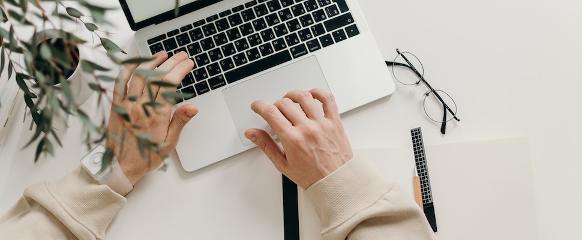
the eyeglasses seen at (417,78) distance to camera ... 34.4 inches
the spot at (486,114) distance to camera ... 34.1 inches
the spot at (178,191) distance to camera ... 32.9 inches
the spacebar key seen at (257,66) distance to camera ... 32.7 inches
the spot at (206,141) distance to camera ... 32.5 inches
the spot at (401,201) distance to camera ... 30.6 inches
